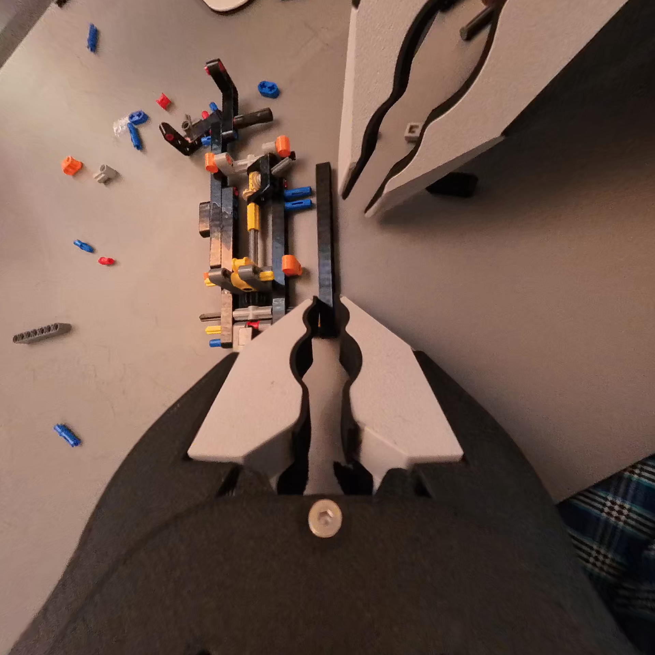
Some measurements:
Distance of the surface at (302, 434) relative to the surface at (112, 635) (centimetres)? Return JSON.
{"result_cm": 4.4}
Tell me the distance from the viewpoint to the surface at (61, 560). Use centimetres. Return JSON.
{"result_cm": 19.3}
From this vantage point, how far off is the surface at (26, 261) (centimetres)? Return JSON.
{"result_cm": 24.5}
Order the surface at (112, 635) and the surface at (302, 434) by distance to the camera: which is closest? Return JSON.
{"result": "surface at (112, 635)"}
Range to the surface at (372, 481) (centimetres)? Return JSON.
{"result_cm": 13.9}
